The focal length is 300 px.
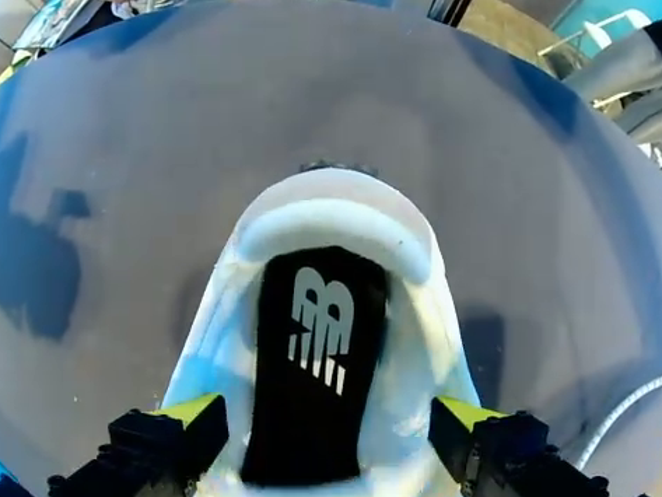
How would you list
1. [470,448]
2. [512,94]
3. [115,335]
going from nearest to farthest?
[470,448] < [115,335] < [512,94]

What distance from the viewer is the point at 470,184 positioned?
0.614 feet

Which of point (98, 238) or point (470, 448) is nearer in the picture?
point (470, 448)

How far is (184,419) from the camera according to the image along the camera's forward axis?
69 millimetres

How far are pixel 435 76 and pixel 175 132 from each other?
0.203 metres

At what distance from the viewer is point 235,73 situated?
7.62 inches

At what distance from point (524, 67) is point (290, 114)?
23.7 cm

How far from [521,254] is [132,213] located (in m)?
0.280

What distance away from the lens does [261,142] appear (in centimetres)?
18.6

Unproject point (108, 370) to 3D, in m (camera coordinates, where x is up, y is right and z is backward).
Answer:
(-0.085, -0.169, -0.162)

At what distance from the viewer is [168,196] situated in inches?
7.08

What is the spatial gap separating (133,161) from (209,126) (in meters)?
0.065

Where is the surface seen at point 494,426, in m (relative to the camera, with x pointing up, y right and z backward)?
(-0.048, 0.046, -0.062)

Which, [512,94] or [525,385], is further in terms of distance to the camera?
[512,94]

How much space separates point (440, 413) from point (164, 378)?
0.174 metres

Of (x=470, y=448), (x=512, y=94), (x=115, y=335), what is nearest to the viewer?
(x=470, y=448)

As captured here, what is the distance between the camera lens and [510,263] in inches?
7.13

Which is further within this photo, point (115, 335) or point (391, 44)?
point (391, 44)

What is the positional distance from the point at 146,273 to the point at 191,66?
17.2cm

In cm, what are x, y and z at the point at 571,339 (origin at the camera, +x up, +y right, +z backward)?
(-6.7, 20.0, -17.6)

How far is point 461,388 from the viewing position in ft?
0.318

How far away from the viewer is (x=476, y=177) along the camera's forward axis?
188 millimetres

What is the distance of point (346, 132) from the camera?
0.618 feet
